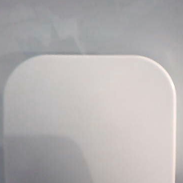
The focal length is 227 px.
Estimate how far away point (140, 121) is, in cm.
8.6
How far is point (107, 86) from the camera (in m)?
0.086
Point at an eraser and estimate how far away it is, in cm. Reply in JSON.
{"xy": [88, 137], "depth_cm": 8.6}
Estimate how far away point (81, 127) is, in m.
0.086
